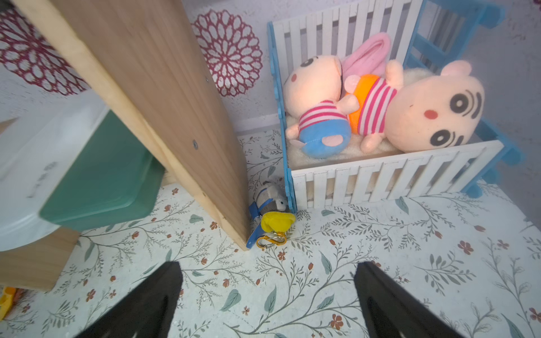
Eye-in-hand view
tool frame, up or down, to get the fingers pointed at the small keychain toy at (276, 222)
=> down
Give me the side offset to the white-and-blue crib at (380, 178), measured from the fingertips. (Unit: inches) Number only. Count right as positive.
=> 6.5
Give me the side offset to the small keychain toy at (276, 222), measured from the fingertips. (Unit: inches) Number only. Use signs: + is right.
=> 0.5
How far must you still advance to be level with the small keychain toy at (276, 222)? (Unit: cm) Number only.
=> 17.0
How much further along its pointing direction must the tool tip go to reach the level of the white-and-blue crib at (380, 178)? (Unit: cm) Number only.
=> 18.2
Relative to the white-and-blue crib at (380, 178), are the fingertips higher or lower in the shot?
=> lower
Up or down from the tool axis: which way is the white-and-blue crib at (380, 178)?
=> down
